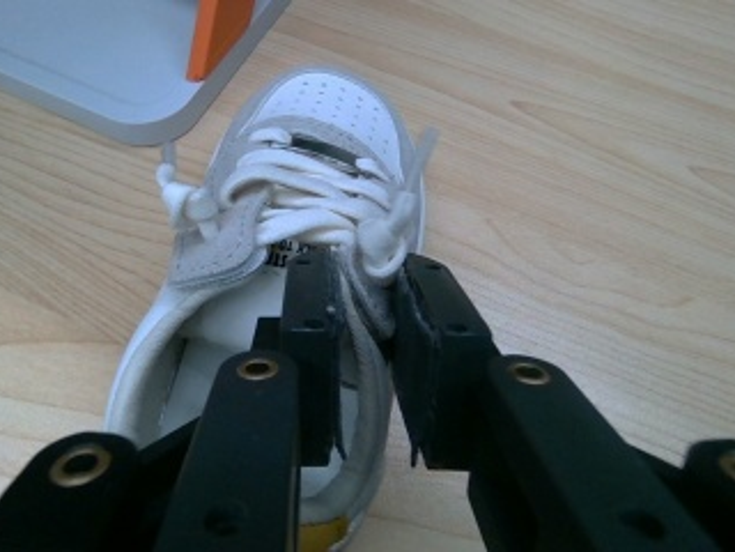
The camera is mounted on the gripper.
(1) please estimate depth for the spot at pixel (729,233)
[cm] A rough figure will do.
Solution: Depth: 20 cm.
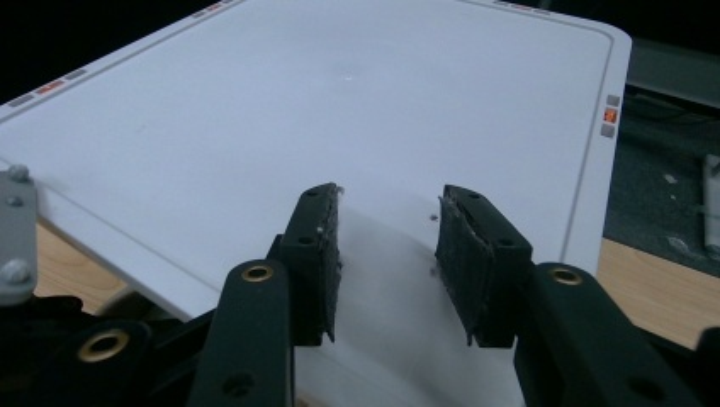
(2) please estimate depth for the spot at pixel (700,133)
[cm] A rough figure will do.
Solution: Depth: 137 cm.
